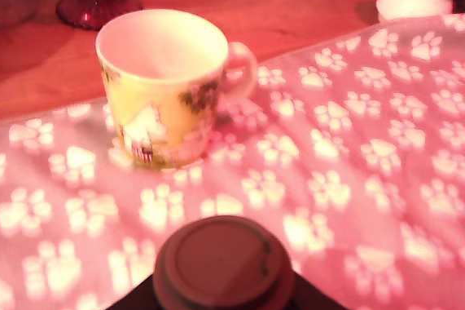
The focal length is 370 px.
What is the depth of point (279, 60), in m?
0.364
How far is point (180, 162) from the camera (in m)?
0.262
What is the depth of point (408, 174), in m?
0.279
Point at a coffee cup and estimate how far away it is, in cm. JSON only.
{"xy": [162, 87], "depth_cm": 20.5}
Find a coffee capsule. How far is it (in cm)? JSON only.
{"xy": [222, 278], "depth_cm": 8.5}
